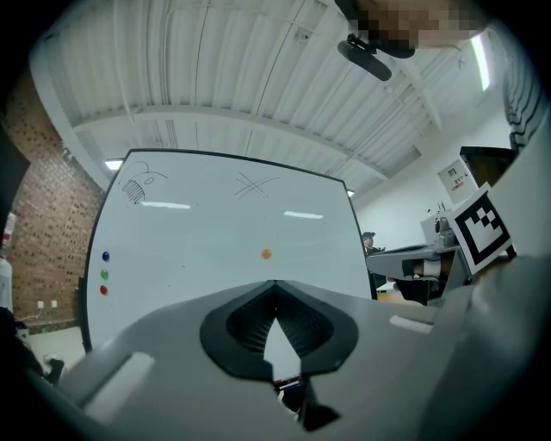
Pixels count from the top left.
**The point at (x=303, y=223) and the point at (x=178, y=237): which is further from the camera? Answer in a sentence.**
Of the point at (x=303, y=223) and the point at (x=178, y=237), the one sitting further away is the point at (x=303, y=223).

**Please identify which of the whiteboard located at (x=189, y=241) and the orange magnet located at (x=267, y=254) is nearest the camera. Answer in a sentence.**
Looking at the whiteboard located at (x=189, y=241) and the orange magnet located at (x=267, y=254), the camera sits closer to the whiteboard.

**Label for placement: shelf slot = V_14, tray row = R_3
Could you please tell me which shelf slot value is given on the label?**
V_14

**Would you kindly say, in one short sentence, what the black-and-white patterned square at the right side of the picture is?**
It is a printed fiducial marker, like an AprilTag or ArUco tag.

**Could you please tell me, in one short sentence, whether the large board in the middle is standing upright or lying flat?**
The board is standing upright.

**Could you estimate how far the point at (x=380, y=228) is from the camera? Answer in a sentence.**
The point at (x=380, y=228) appears at a camera distance of 112.7 in.

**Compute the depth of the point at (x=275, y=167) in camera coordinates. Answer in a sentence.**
From the look of it, the point at (x=275, y=167) is 23.6 in from the camera.

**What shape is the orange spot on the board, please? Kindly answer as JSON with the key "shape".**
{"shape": "round"}

